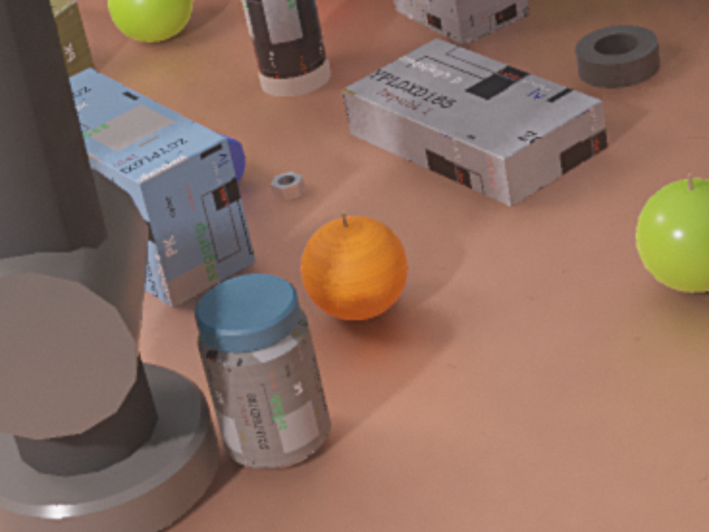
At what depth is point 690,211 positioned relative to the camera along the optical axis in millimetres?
1100

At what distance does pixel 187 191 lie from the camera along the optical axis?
3.915 feet

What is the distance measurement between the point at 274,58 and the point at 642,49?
0.874 ft

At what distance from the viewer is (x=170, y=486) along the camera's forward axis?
1028 millimetres

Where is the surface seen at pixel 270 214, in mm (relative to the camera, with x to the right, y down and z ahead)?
(-56, -34, 1294)

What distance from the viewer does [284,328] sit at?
102.1cm

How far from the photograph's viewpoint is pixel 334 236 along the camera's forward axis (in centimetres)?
114.6

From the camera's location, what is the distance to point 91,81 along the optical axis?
1294 mm

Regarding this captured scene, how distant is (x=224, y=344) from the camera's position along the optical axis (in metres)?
1.019

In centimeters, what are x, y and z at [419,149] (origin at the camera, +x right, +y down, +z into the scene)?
(4.3, -7.8, 130.4)

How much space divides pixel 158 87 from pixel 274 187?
21.6 cm

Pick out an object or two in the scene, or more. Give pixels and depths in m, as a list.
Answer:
- jar (262, 371): 1.023 m
- box (476, 120): 1.277 m

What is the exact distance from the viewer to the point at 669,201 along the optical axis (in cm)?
111.0
